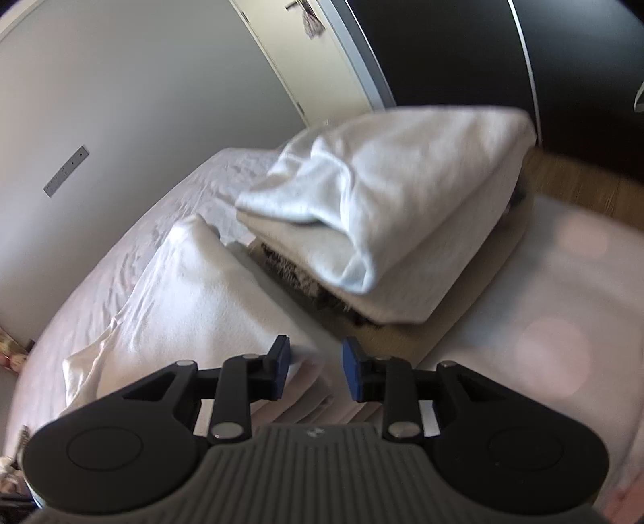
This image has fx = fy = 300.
In the comparison between the spot at (391, 221) and the spot at (560, 215), the closer to the camera is the spot at (391, 221).
Taking the spot at (407, 180) as the reference, the spot at (412, 35) is farther away by 84 centimeters.
Depth comparison of the spot at (167, 65) and the spot at (111, 281): the farther is the spot at (167, 65).
The camera is separated from the spot at (192, 150) by 188 centimeters.
